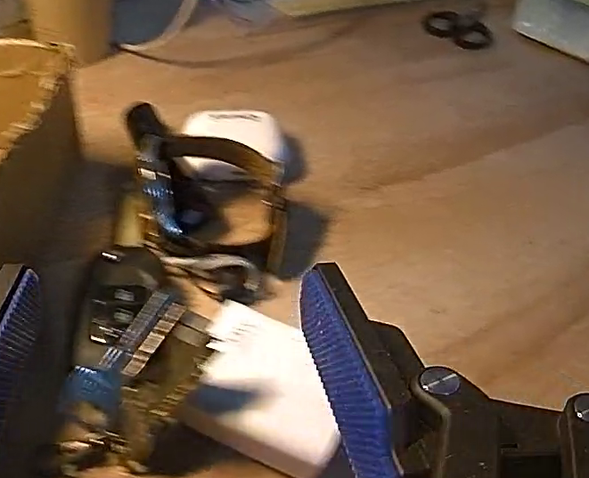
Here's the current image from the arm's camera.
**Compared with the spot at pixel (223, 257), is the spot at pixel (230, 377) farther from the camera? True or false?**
False.

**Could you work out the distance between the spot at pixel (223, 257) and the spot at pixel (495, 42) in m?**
0.326 m.

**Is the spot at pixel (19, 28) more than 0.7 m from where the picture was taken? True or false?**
False.

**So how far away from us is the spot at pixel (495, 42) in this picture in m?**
0.423 m.

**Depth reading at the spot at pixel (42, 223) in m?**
0.224 m.

